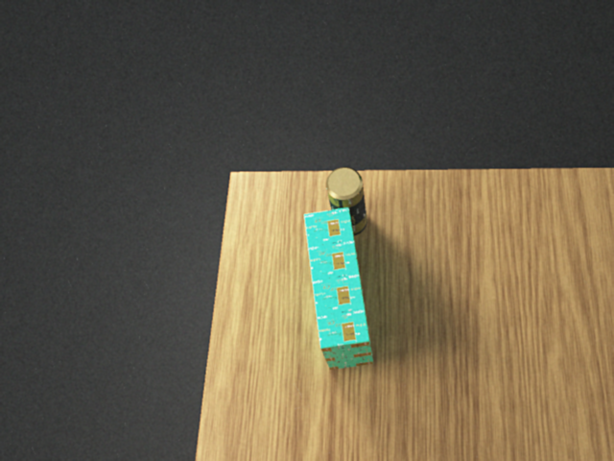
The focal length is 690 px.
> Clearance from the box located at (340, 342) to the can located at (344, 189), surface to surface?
0.8 cm
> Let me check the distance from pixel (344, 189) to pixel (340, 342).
21.8 cm
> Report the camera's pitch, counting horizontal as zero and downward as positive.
64 degrees
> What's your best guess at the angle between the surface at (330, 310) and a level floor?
0 degrees
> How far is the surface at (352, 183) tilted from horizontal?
0 degrees
